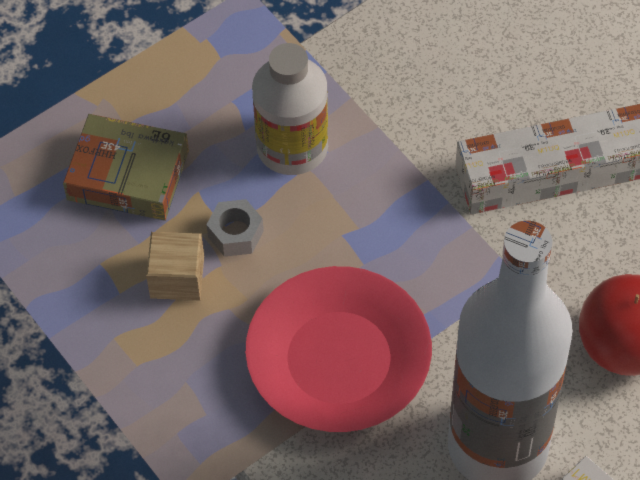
Of the box at (126, 167) and the bottle at (509, 365), the one nearer the lens is the bottle.
Measured from the camera, the block at (175, 266) is 1.56 meters away.
The vector from the box at (126, 167) to the nut at (229, 215) has a length of 0.09 meters.
The camera sees the nut at (229, 215) at a depth of 1.62 meters.
Of the spot at (319, 413) and the spot at (314, 22), the camera is farther from the spot at (314, 22).
The spot at (444, 167) sits 1.65 meters from the camera.
From the look of it, the spot at (170, 190) is 1.62 meters from the camera.
